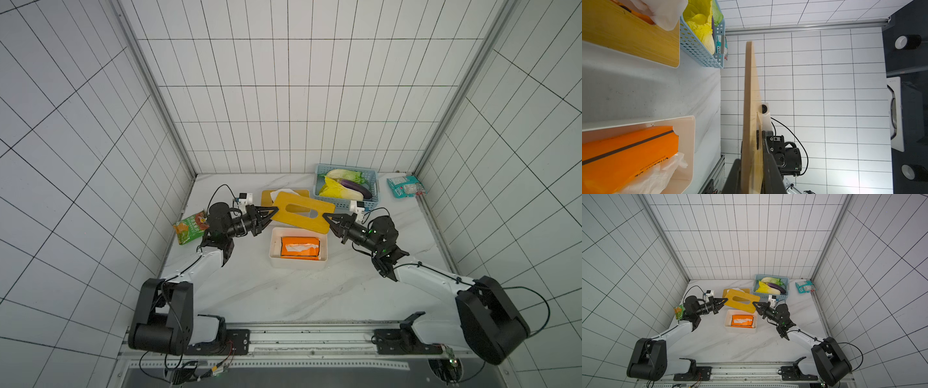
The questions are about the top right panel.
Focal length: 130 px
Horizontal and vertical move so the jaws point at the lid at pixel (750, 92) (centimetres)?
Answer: Approximately 0.3 centimetres to the right and 4.4 centimetres up.
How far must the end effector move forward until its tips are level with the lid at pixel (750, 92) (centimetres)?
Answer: Still 1.9 centimetres.
